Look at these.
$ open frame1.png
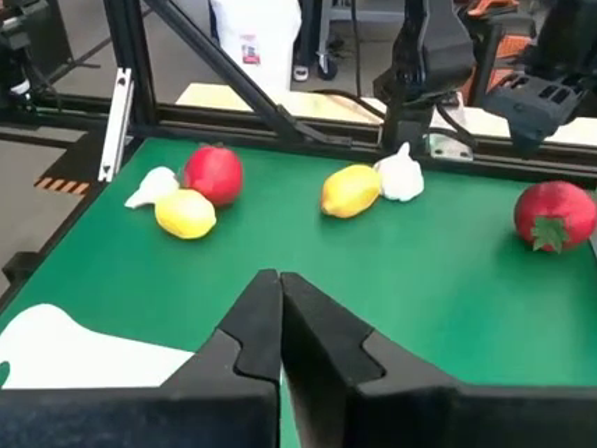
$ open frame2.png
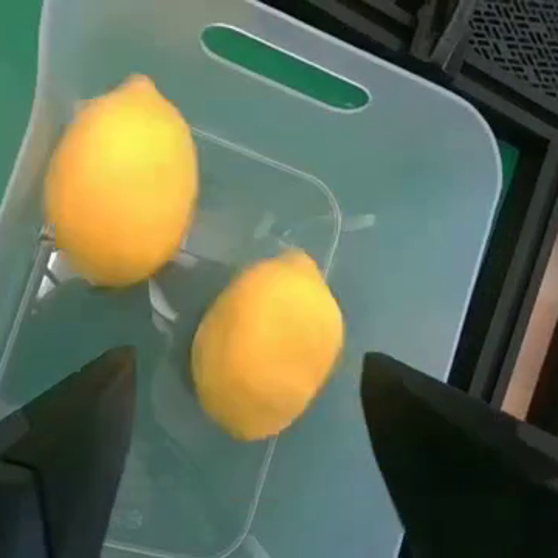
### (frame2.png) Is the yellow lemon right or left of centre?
Left

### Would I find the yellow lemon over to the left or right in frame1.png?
Left

